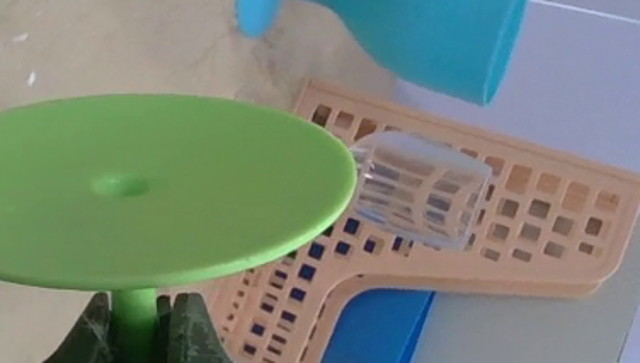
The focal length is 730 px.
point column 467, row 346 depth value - 64 cm
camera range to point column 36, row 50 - 31 cm
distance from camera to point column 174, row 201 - 10 cm
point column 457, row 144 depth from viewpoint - 60 cm
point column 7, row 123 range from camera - 13 cm
